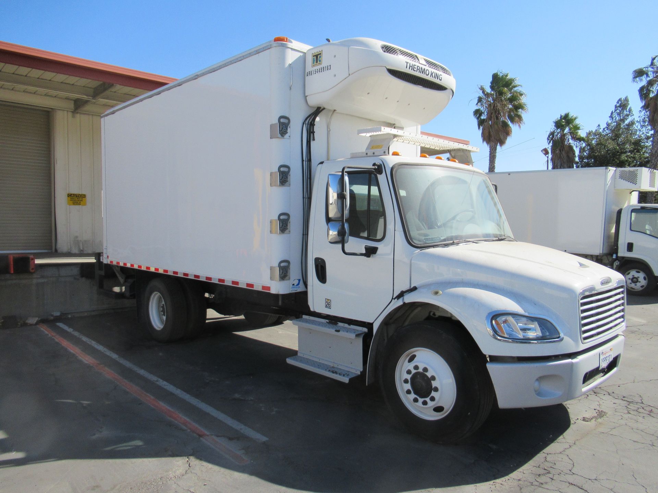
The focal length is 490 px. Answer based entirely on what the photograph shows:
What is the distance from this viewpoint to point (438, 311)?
4285 mm

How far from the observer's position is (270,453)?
4051mm

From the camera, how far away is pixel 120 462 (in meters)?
3.90

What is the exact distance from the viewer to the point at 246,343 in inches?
304

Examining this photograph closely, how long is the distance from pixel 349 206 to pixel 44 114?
12182mm

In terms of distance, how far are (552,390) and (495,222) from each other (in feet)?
6.46

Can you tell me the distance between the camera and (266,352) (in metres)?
7.20

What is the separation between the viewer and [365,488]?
354cm

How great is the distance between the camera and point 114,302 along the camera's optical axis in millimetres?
10305

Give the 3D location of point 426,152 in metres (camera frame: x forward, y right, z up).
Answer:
(8.59, 1.71, 1.64)

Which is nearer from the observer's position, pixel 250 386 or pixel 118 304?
pixel 250 386

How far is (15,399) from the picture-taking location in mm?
5227

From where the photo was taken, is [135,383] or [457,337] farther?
[135,383]

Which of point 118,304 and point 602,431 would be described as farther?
point 118,304

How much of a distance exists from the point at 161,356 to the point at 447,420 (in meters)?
4.48

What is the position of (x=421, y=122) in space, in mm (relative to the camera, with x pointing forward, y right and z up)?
(6145, 1150, 1557)

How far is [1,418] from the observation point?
4734mm

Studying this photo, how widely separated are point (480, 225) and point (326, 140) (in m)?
1.92

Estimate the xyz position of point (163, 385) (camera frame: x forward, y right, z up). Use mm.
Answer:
(5695, -1912, -1614)

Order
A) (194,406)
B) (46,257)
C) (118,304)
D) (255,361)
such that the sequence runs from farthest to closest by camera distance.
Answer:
(46,257), (118,304), (255,361), (194,406)

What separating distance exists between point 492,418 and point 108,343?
228 inches

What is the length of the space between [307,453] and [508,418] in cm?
201

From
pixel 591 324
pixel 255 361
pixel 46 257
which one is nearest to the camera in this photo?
pixel 591 324
